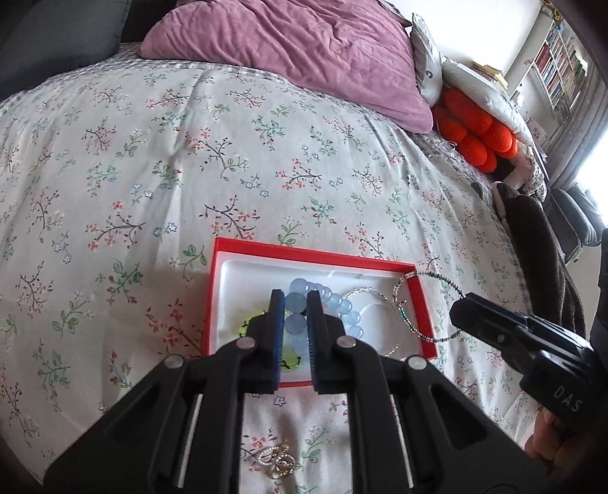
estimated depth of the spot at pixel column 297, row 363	129 millimetres
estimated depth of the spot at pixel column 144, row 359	123 millimetres
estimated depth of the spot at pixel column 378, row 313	182 millimetres
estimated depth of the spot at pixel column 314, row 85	444 millimetres
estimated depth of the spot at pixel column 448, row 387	48 millimetres
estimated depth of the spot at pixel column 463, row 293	287 millimetres
